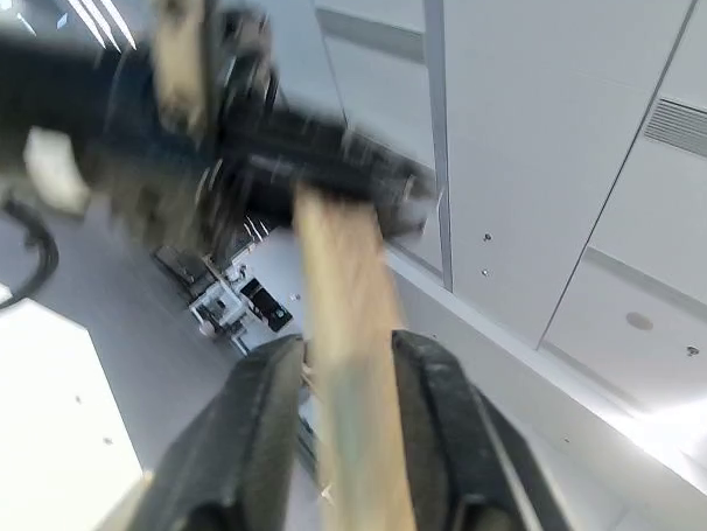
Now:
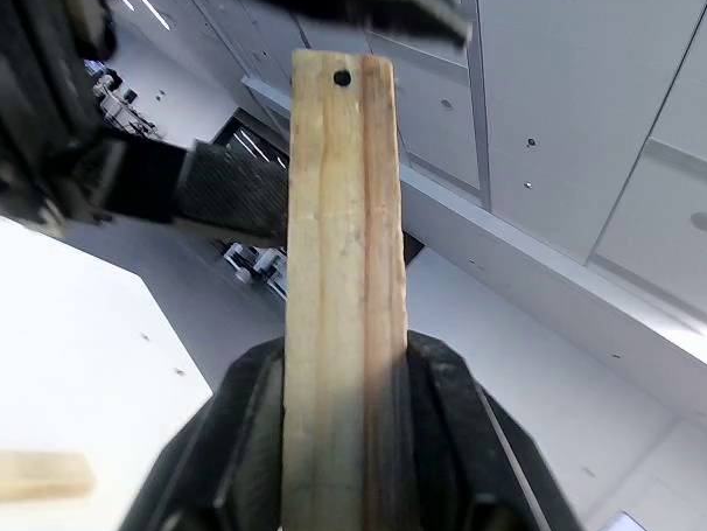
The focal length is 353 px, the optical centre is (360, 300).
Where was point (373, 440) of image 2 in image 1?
moved
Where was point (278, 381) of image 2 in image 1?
on the gripper
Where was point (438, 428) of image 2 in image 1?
on the gripper
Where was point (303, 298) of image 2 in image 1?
moved
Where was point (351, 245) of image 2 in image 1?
moved
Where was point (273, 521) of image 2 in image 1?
on the gripper
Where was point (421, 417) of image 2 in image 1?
on the gripper
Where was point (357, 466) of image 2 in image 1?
moved
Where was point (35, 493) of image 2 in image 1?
out of view
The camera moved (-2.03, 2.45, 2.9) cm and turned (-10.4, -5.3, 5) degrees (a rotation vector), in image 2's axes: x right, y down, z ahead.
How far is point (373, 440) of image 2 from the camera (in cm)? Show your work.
Same point in image 1: it moved, so can't triangulate
Depth by eye: about 7.4 cm
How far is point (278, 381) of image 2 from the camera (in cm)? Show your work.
Same point in image 1: it moves with the camera, so can't triangulate
Depth by eye: about 7.6 cm
